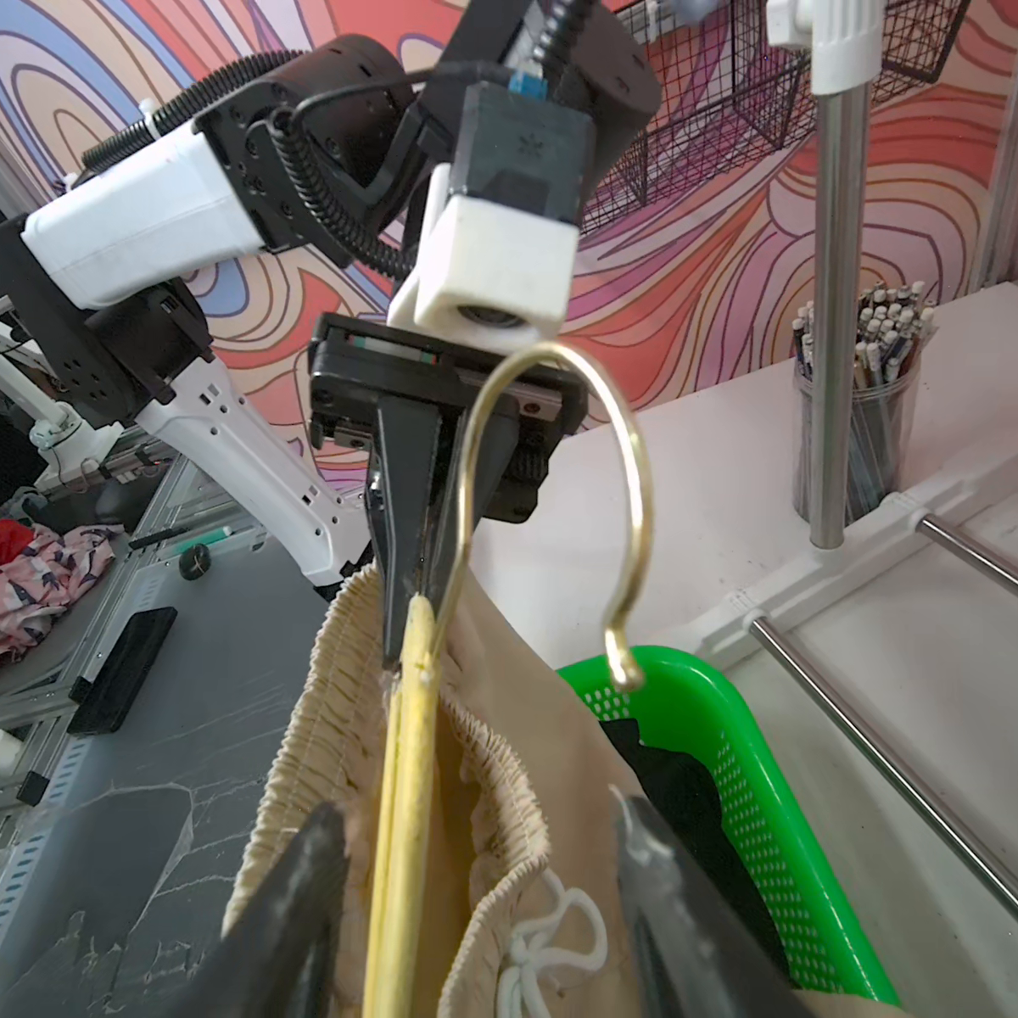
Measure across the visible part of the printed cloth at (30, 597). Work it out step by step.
True size ~ 13.7 cm
Edge pixels: (5, 562), (51, 626)
Size in the image = sqrt((51 - 5)**2 + (626 - 562)**2) = 79 px
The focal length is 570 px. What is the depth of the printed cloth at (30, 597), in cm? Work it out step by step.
Distance = focal length * true size / size in the image = 570 * 13.7 / 79 = 98.8 cm
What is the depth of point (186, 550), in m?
0.870
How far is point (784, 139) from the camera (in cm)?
60.9
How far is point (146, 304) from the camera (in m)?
0.394
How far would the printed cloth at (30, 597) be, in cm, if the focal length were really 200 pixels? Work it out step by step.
Distance = focal length * true size / size in the image = 200 * 13.7 / 79 = 34.7 cm
